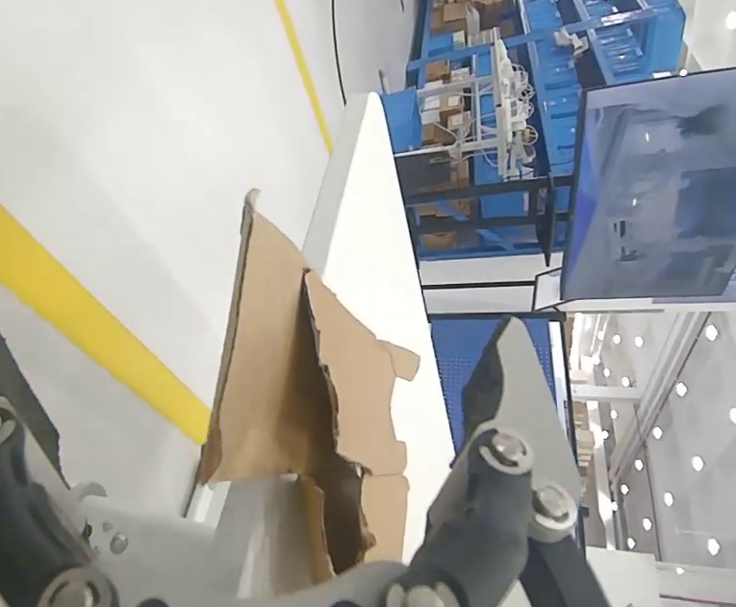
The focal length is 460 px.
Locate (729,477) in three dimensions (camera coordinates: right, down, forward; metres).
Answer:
(3.547, 1.718, 5.236)

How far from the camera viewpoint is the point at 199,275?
3.655 ft

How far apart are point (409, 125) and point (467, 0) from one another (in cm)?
279.4

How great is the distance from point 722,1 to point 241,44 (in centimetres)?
551.4

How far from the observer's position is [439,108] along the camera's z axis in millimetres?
3412

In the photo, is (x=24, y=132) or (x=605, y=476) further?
(x=605, y=476)

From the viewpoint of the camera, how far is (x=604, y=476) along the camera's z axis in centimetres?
603.4

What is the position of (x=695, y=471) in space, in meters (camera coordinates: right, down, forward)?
(3.445, 1.788, 5.619)

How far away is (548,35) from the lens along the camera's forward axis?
3949 millimetres

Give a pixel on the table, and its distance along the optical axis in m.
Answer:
(367, 216), 0.266 m

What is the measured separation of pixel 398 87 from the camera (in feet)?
12.670

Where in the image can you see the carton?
[280, 361]

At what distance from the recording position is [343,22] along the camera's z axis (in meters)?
2.477

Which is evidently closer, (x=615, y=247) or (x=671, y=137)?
(x=671, y=137)

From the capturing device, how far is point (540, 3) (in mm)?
4503

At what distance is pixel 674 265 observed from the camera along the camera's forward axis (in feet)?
8.832

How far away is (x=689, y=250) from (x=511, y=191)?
87.1 centimetres

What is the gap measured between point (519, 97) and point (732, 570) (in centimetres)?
489.9

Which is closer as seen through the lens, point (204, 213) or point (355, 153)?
point (355, 153)
